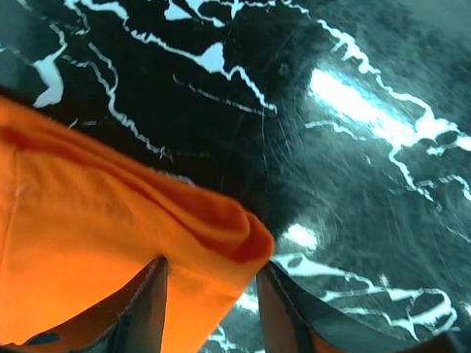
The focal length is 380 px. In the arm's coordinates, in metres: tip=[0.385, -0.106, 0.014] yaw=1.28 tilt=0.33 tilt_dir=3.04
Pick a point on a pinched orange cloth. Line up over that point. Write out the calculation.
Pinched orange cloth: at (29, 220)
Spot straight below the gripper: (211, 268)
Gap right in the image: about -0.065 m
Gap up in the image: about 0.024 m
Image right, in the arm's axes = (cos(yaw), sin(yaw)) = (cos(1.28), sin(1.28)) = (0.287, 0.958)
Image up, in the arm's axes = (-sin(yaw), cos(yaw)) = (-0.958, 0.287)
Move = gap right * image right + gap up * image up = -0.065 * (0.287, 0.958) + 0.024 * (-0.958, 0.287) = (-0.042, -0.055) m
Goal = tip + move = (0.385, -0.106) + (-0.042, -0.055) = (0.343, -0.161) m
Length of the move = sqrt((-0.042)^2 + (-0.055)^2) = 0.069 m
Lined up before the move (within 0.02 m)? 0.069 >= 0.02, so no
